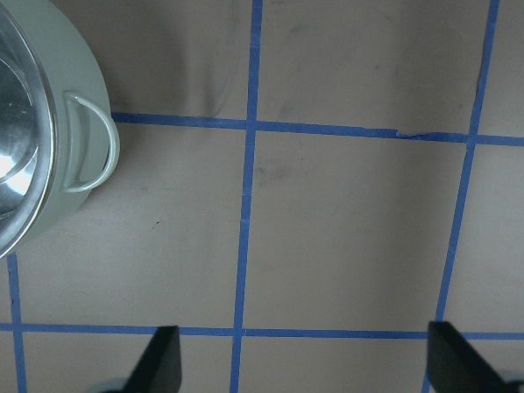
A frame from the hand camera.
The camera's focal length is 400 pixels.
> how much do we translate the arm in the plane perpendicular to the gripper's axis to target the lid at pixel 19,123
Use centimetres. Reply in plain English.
Before approaching the lid at pixel 19,123, the arm must first move 24 cm left and 9 cm up.
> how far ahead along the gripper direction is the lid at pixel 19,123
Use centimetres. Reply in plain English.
Moving straight along its axis, the tool tip reaches the level of the lid at pixel 19,123 after 21 cm.
